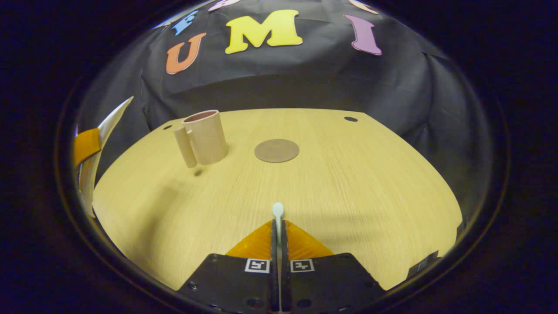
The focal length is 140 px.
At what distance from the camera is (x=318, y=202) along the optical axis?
179 mm

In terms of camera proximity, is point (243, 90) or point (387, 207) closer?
point (387, 207)

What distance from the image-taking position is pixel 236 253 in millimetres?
78

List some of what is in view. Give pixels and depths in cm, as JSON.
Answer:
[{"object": "toothbrush", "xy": [277, 211], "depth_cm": 16.1}]

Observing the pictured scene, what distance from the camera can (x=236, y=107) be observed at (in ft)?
2.001

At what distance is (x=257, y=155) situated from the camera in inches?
11.03

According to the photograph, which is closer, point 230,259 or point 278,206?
point 230,259

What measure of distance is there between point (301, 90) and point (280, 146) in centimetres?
39.6

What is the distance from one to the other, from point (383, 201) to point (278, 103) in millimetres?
588

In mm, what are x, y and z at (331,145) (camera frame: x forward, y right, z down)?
(309, 117, -42)

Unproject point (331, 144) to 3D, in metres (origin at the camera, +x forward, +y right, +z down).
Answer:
(0.315, 0.119, -0.046)

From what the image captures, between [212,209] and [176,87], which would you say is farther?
[176,87]

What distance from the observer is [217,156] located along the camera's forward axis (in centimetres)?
26.4

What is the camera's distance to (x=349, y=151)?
0.284 meters

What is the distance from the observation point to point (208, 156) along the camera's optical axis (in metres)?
0.253

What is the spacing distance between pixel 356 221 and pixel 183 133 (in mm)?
292

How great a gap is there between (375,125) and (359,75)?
26.6 centimetres

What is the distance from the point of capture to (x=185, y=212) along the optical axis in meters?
0.161
